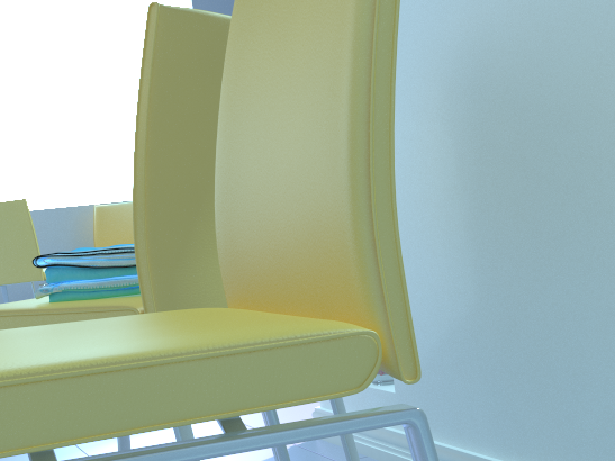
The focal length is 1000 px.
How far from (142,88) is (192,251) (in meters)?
0.20

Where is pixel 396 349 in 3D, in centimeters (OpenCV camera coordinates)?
(6, 8, 63)

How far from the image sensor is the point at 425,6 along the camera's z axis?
1489 mm

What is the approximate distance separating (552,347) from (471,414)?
25cm

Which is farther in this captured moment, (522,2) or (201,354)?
(522,2)

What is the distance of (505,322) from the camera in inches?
54.5

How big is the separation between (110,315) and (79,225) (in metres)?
5.04

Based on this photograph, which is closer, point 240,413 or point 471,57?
point 240,413

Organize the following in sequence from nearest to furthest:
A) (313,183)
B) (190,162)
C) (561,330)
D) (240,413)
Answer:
(240,413) < (313,183) < (190,162) < (561,330)

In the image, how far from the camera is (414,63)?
1538 millimetres

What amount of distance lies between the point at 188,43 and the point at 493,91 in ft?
1.44

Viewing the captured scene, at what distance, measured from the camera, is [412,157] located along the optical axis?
1.58m

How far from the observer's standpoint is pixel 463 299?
1.48m

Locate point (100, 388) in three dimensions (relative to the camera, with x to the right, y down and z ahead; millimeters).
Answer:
(-114, 88, 557)

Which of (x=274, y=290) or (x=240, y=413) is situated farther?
(x=274, y=290)

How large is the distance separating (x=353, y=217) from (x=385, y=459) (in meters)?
1.20

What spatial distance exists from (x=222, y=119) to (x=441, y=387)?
0.78 meters

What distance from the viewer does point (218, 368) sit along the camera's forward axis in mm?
583

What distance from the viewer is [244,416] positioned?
93.9 inches

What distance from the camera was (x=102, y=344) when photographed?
0.67 m

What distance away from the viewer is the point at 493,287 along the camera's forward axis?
1.41 m

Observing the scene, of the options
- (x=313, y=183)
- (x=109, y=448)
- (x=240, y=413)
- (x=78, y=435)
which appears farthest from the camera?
(x=109, y=448)

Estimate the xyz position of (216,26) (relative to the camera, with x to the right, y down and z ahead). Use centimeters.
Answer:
(-10, -24, 118)
